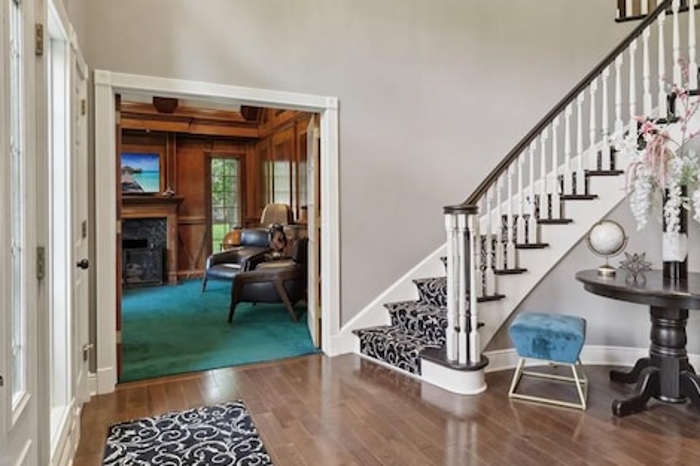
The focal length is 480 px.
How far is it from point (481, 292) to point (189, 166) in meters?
6.35

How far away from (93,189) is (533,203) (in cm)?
337

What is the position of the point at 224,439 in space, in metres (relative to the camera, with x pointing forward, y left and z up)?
(2.89, 0.70, -1.17)

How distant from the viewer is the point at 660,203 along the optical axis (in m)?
3.09

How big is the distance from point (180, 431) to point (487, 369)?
2272 millimetres

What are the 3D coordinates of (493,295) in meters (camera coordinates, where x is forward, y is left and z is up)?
(3.74, -1.14, -0.49)

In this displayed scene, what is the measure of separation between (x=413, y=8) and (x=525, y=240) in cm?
248

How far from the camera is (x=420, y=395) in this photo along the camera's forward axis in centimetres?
341

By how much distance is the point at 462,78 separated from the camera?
4702 mm

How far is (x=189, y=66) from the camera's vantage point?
12.4ft

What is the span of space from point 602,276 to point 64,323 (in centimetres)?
325

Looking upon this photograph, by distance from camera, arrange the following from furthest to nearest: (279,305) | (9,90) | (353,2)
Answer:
1. (279,305)
2. (353,2)
3. (9,90)

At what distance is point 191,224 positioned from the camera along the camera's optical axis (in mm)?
8530

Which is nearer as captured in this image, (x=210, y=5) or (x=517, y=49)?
(x=210, y=5)

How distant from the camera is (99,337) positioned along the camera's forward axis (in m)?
3.62

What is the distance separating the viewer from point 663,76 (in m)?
3.43

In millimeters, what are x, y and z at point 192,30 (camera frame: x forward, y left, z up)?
(3770, 1226, 1598)

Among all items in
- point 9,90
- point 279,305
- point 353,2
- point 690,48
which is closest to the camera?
point 9,90

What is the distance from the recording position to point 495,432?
282cm

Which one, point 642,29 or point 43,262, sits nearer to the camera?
point 43,262

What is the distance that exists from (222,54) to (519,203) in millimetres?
2741

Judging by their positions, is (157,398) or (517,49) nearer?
(157,398)

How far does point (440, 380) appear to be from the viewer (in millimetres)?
3536
